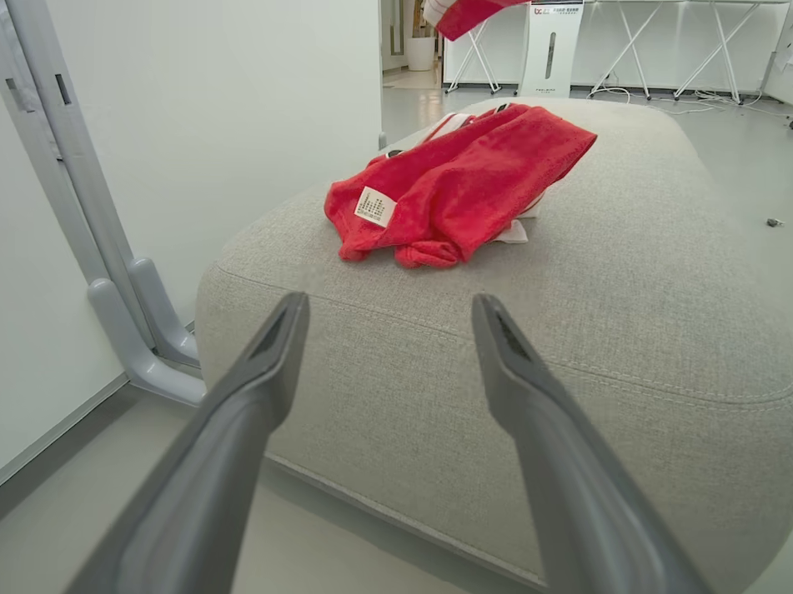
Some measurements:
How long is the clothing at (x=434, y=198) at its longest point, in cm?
approx. 21.6 centimeters

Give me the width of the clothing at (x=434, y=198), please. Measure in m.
approx. 0.097 meters

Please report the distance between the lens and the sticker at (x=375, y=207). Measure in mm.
approx. 338 millimeters

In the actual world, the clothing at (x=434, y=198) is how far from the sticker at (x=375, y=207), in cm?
approx. 4.9 centimeters

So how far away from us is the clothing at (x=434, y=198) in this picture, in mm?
approx. 335 millimeters

